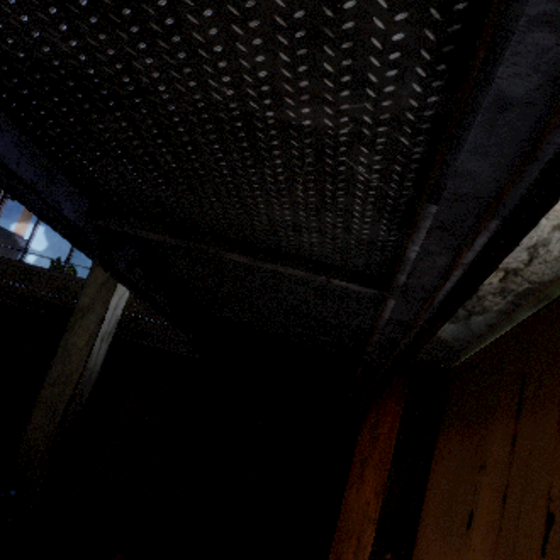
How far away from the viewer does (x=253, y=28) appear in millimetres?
1458

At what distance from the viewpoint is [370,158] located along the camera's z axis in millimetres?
1874

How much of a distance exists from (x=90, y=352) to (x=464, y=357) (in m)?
5.72

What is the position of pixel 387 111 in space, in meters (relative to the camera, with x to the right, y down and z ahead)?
(0.33, -0.50, 1.60)

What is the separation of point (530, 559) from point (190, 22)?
203 centimetres

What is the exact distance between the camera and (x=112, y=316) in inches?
323

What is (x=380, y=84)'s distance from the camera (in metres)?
1.50

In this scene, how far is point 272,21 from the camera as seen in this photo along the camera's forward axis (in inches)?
55.6

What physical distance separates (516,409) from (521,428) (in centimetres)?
14

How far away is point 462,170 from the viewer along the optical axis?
157 cm

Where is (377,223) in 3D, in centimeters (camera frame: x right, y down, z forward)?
(44, -25, 235)

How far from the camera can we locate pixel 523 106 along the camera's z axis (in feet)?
4.06

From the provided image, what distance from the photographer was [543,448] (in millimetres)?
1926

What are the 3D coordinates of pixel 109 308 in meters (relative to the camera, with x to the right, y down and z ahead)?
(-2.37, 0.41, 8.03)

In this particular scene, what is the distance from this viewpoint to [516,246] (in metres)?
1.91

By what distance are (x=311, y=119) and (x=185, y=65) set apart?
41 centimetres

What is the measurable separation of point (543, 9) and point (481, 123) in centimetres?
37
